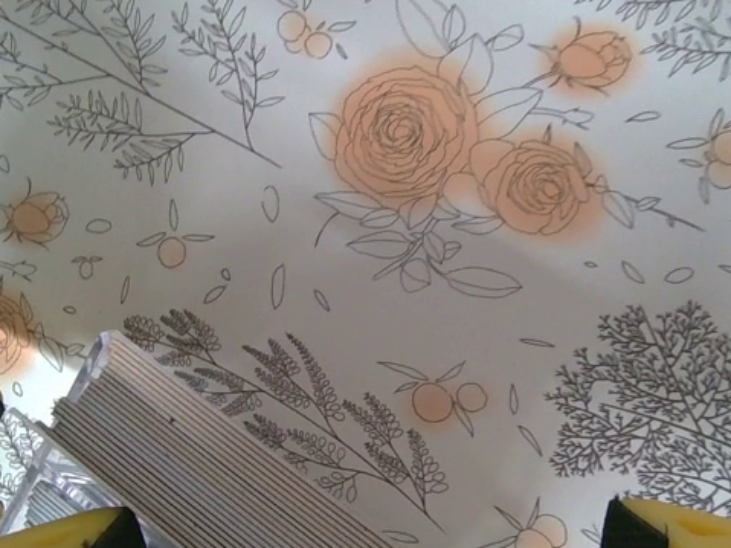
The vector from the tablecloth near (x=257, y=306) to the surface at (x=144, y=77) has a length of 8 cm.
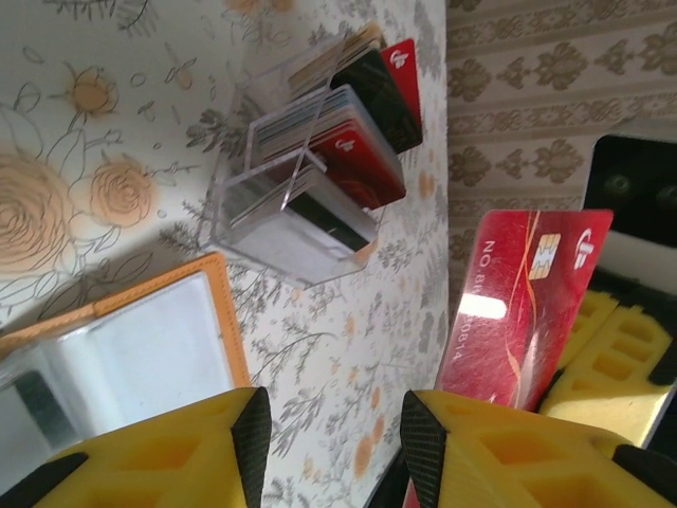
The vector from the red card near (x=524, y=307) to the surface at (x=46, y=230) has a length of 16 cm.
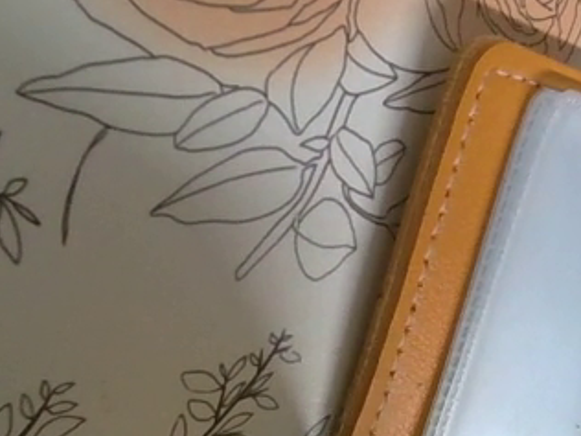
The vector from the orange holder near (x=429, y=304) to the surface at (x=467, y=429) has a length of 2 cm.
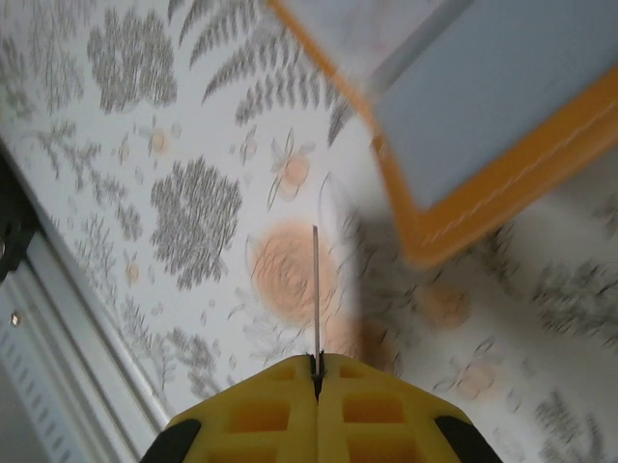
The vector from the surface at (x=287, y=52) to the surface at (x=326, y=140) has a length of 4 cm.
